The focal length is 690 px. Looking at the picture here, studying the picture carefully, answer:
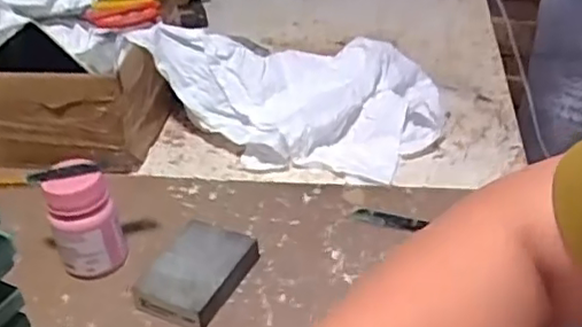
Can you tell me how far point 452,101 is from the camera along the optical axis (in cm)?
85.7

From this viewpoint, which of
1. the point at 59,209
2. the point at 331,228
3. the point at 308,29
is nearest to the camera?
the point at 59,209

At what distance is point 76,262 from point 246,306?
6.35 inches

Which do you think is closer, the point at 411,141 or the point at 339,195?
the point at 339,195

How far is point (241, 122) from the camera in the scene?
2.683 ft

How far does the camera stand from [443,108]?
85.9cm

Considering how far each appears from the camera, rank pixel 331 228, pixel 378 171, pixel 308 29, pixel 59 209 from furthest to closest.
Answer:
pixel 308 29
pixel 378 171
pixel 331 228
pixel 59 209

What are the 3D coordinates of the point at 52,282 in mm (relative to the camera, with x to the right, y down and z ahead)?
(-219, 109, 622)

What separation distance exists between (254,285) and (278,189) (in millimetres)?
142

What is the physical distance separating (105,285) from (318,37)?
62.5 centimetres

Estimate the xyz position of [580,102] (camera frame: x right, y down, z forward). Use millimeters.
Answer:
(1031, -216, 2464)

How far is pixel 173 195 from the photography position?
73.0cm

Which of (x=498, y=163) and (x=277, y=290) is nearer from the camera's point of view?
(x=277, y=290)

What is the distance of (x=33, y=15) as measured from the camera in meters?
0.875

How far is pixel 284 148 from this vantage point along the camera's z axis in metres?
0.766

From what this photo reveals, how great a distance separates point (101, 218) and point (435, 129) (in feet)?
1.264

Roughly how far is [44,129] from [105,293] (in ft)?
0.819

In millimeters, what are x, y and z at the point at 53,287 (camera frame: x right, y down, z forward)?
(-216, 113, 619)

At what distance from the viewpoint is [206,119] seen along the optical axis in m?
0.813

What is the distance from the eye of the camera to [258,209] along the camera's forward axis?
69.3cm

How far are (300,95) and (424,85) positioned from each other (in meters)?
0.154

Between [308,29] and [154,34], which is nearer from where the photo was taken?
[154,34]

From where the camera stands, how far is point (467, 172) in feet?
2.461
